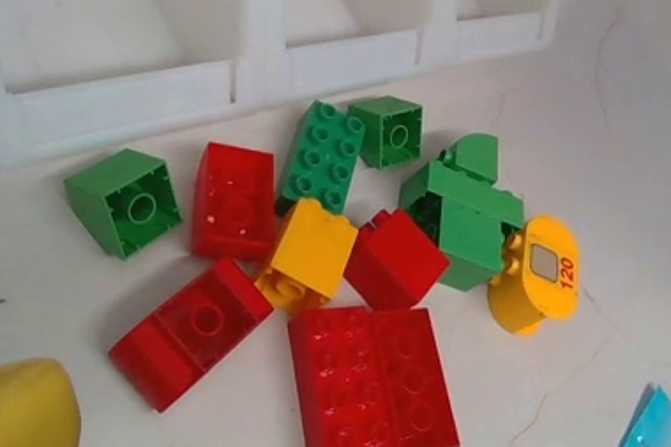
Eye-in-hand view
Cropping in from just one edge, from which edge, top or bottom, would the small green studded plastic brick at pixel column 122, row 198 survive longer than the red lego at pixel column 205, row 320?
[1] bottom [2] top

[1]

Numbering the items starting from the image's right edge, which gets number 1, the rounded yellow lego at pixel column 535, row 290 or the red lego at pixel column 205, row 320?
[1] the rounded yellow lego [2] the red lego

[1]

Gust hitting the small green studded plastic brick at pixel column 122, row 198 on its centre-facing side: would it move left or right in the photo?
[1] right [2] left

[2]

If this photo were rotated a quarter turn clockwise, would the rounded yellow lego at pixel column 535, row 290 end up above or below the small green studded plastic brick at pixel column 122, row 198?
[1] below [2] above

[1]

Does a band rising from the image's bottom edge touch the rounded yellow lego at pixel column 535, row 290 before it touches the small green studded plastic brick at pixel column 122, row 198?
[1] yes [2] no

[1]

